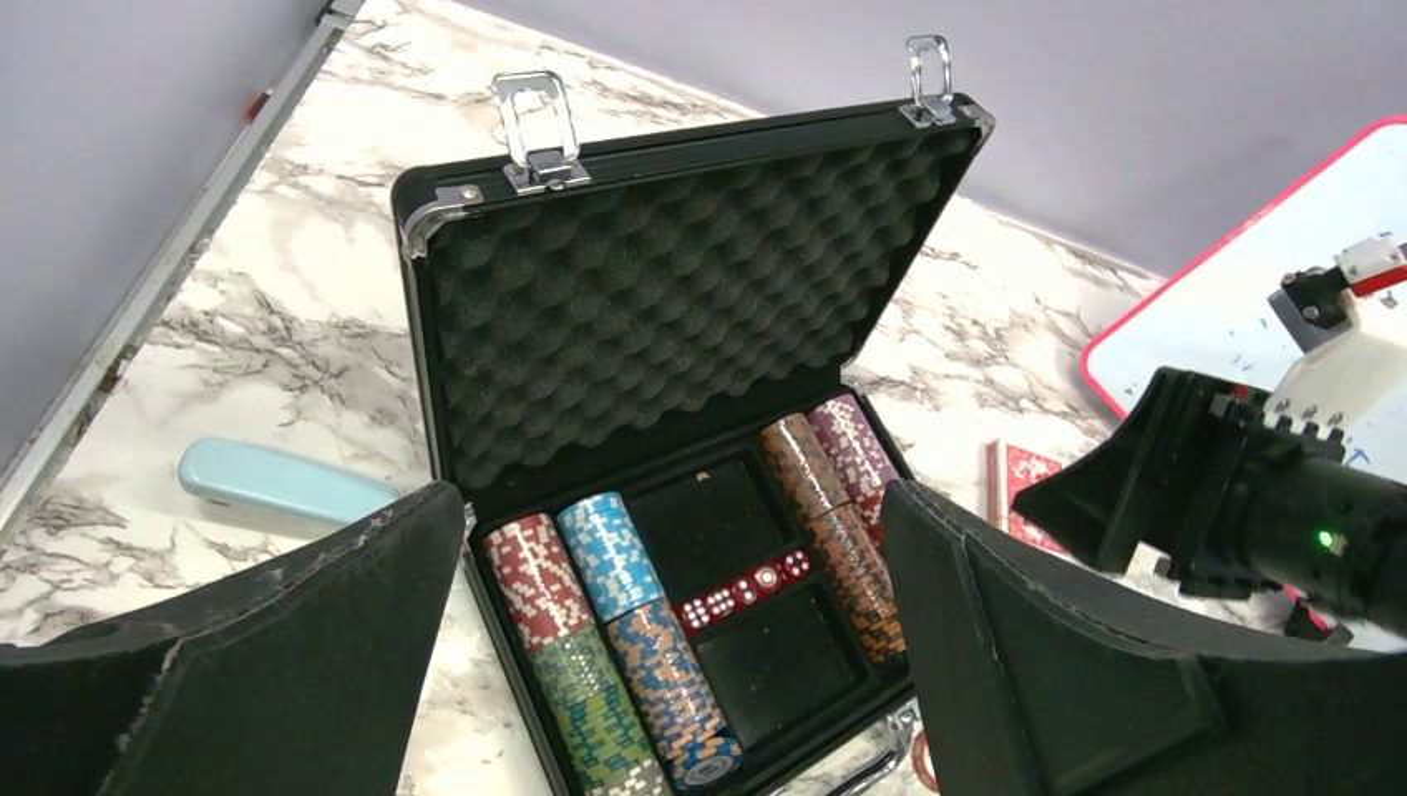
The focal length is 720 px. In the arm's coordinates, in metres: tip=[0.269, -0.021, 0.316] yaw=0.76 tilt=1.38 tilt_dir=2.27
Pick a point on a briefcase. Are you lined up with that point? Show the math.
Briefcase: pixel (652, 274)
Where the gripper would land if lowered straight down: (529, 677)
Gap right in the picture ≈ 0.023 m
Gap up in the picture ≈ 0.163 m
Picture right, in the arm's axes = (cos(yaw), sin(yaw)) = (cos(0.76), sin(0.76)) = (0.725, 0.689)
Picture up, in the arm's axes = (-sin(yaw), cos(yaw)) = (-0.689, 0.725)
Move = gap right × picture right + gap up × picture up = 0.023 × (0.725, 0.689) + 0.163 × (-0.689, 0.725) = (-0.096, 0.134) m
New position = tip + move = (0.269, -0.021) + (-0.096, 0.134) = (0.173, 0.113) m
Distance to move = √((-0.096)² + 0.134²) = 0.165 m
Lined up (within 0.02 m)? 0.165 ≥ 0.02, so no
